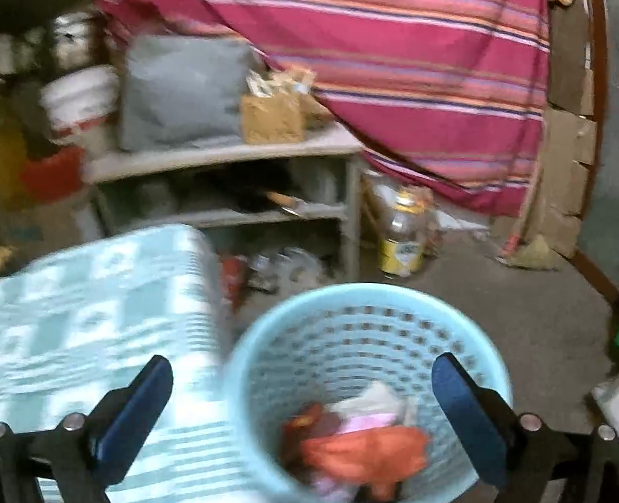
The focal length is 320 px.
**Question:** Camera-to-point x=468, y=88 range in cm?
**Answer:** 99.2

**Question:** Give the pixel coordinates of the light blue perforated basket.
**Answer:** x=366, y=316

**Question:** Measure how much further back point x=221, y=122 is relative to point x=185, y=431. In cm, please.
**Answer:** 56.2

